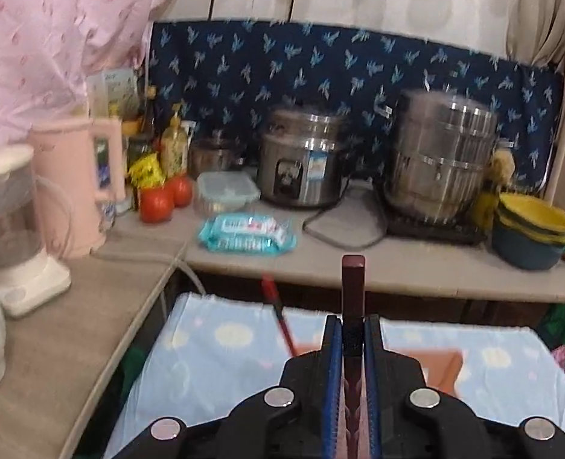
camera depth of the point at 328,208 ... 41 inches.
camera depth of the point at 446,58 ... 41 inches.
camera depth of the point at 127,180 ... 35 inches.
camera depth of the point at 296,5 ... 44 inches.
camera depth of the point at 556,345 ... 34 inches.
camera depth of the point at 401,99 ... 35 inches.
